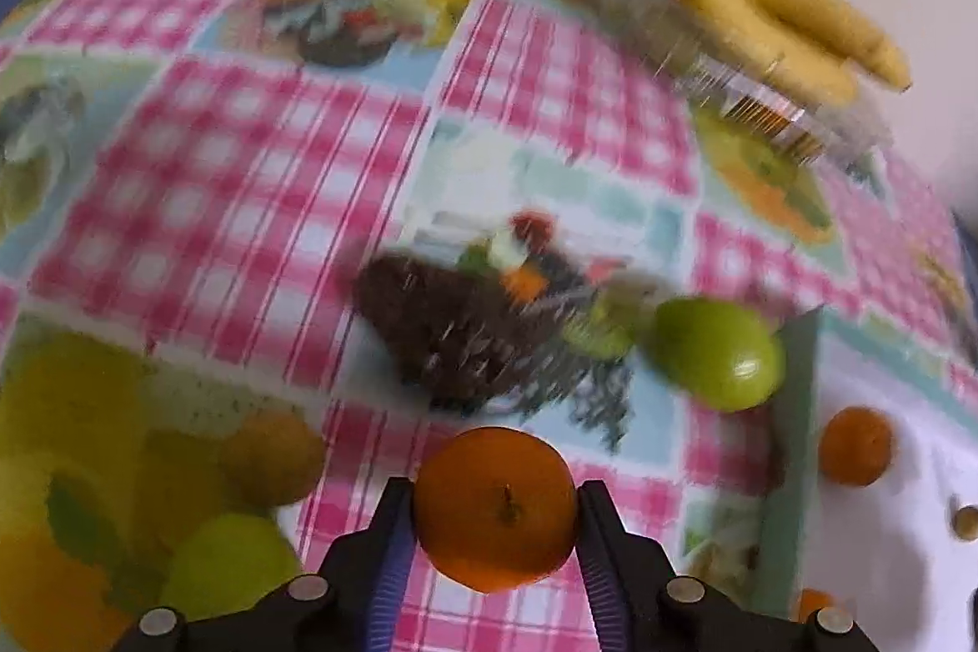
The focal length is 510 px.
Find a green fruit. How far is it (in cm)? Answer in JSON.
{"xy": [710, 347], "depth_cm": 16.1}
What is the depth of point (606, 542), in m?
0.09
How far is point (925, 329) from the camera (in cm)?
25.2
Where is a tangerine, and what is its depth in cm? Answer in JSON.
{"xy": [492, 505], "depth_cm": 9.8}
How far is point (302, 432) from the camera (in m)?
0.12
